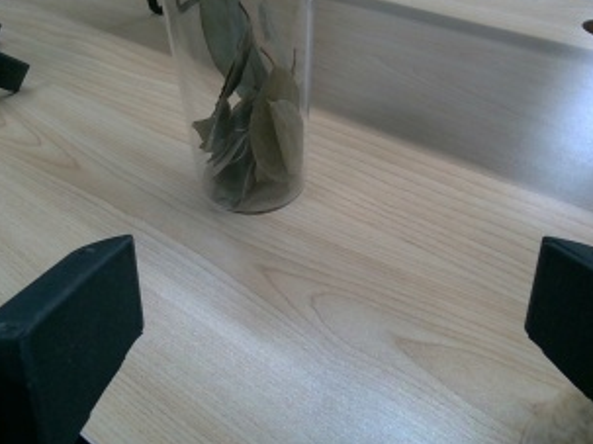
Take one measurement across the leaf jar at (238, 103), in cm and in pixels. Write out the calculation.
Real size: about 5.9 cm
Edges: (184, 103), (308, 103)
Apparent size = 308 - 184 = 124 px
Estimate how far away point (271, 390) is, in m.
0.169
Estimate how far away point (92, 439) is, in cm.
15.6
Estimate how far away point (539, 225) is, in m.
0.231
